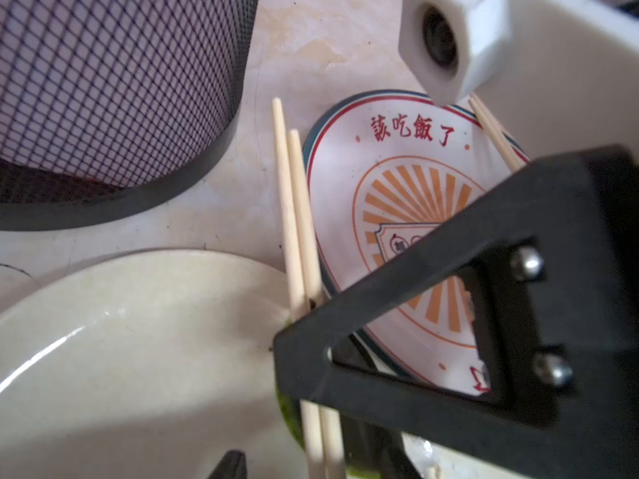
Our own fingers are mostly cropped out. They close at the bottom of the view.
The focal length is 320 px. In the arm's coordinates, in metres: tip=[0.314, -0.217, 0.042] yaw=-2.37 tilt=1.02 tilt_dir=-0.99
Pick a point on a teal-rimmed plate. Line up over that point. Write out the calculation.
Teal-rimmed plate: at (409, 197)
Spot straight below the gripper: (312, 465)
Error right in the image ≈ 0.071 m
Error up in the image ≈ 0.140 m
Image right, in the arm's axes = (cos(yaw), sin(yaw)) = (cos(-2.37), sin(-2.37)) = (-0.717, -0.697)
Image up, in the arm's axes = (-sin(yaw), cos(yaw)) = (0.697, -0.717)
Move = error right × image right + error up × image up = 0.071 × (-0.717, -0.697) + 0.140 × (0.697, -0.717) = (0.047, -0.150) m
Target = tip + move = (0.314, -0.217) + (0.047, -0.150) = (0.361, -0.367) m
Distance to move = √(0.047² + (-0.150)²) = 0.157 m
Lined up before moving (within 0.02 m)? 0.157 ≥ 0.02, so no
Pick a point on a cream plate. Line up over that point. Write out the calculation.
Cream plate: at (86, 358)
Spot straight below the gripper: (312, 465)
Error right in the image ≈ -0.075 m
Error up in the image ≈ 0.031 m
Image right, in the arm's axes = (cos(yaw), sin(yaw)) = (cos(-2.37), sin(-2.37)) = (-0.717, -0.697)
Image up, in the arm's axes = (-sin(yaw), cos(yaw)) = (0.697, -0.717)
Move = error right × image right + error up × image up = -0.075 × (-0.717, -0.697) + 0.031 × (0.697, -0.717) = (0.075, 0.030) m
Target = tip + move = (0.314, -0.217) + (0.075, 0.030) = (0.389, -0.187) m
Distance to move = √(0.075² + 0.030²) = 0.081 m
Lined up before moving (within 0.02 m)? 0.081 ≥ 0.02, so no
